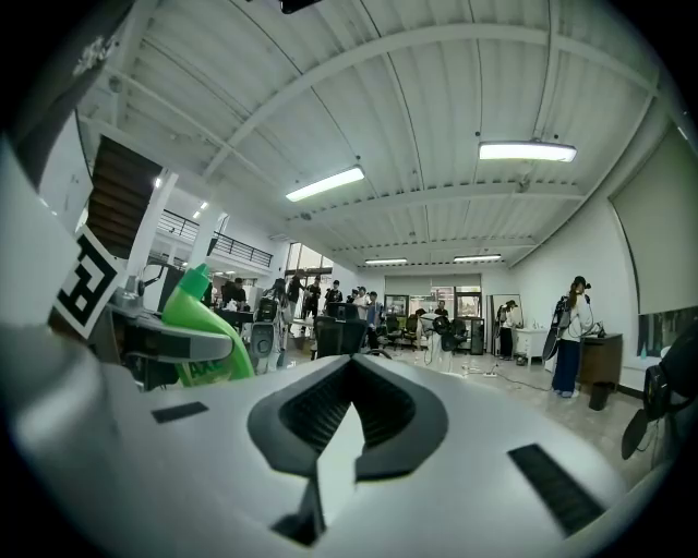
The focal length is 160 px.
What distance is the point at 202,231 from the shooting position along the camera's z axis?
1.967 m

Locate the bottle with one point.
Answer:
(203, 328)

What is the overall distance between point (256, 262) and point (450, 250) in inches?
252.43

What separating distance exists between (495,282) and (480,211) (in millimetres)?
2917

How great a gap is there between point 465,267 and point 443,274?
0.711 meters

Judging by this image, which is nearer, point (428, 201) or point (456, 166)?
point (456, 166)

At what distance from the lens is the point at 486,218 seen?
98.71 inches

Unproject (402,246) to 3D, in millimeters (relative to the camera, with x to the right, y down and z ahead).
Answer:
(1385, -739, 4179)

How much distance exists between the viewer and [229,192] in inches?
89.63

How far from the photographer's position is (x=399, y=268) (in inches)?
198.56

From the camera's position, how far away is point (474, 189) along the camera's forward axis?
1.815 m

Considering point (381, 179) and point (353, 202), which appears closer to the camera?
point (381, 179)

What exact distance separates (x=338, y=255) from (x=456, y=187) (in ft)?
11.791

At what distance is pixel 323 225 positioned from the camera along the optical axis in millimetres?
3557

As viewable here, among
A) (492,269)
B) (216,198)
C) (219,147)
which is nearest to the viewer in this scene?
(219,147)

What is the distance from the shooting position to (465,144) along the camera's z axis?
1.316 m

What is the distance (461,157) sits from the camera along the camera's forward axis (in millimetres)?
1500

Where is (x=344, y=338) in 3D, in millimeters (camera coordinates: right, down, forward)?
(-58, 604, 1506)
